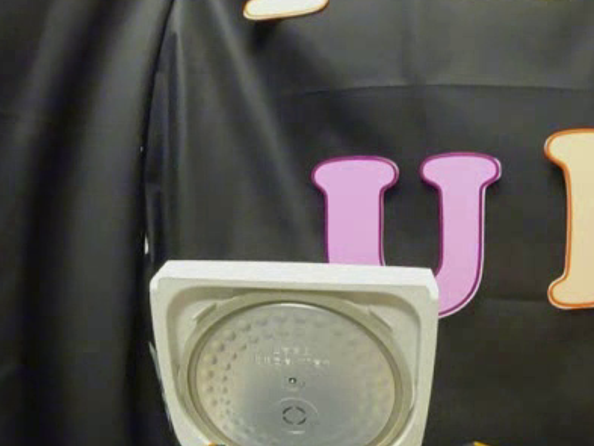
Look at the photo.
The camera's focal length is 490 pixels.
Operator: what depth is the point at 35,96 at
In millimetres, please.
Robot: 653 mm or so.
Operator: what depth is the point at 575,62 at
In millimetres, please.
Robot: 662 mm or so.
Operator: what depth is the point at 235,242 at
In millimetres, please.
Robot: 870 mm or so.
